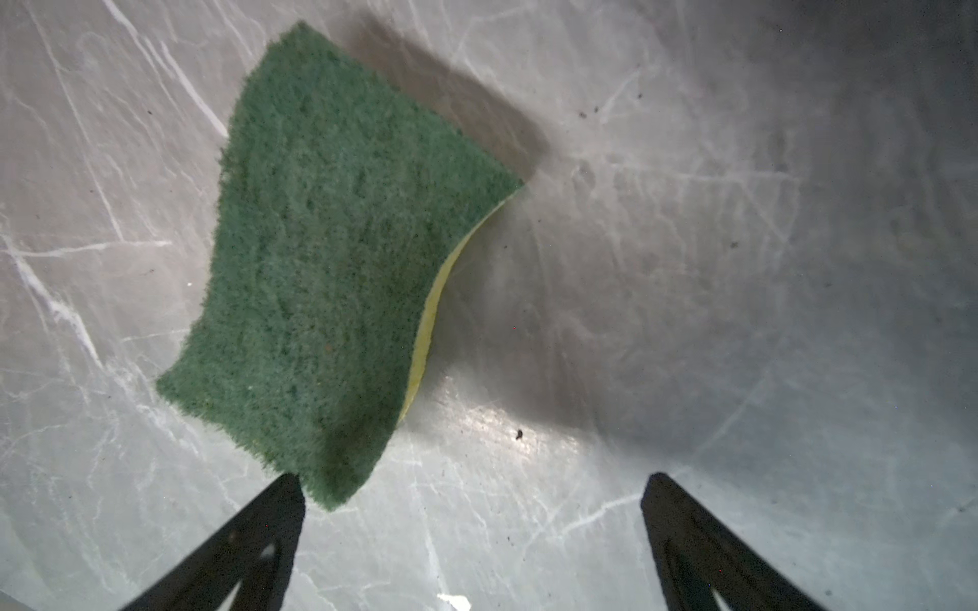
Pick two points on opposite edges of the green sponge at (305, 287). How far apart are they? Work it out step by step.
Actual size ≈ 10.9 cm
Edges: (230, 437), (403, 92)
Size in pixels = √((403 - 230)² + (437 - 92)²) = 386 px
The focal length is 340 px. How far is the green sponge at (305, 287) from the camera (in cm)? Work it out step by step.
Distance from the camera = focal length · actual size / size in pixels = 340 · 10.9 / 386 = 9.6 cm
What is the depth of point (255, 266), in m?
0.095
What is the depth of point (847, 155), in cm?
9.2
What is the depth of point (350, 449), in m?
0.100
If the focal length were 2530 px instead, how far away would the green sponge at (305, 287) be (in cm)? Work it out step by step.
Distance from the camera = focal length · actual size / size in pixels = 2530 · 10.9 / 386 = 71.4 cm
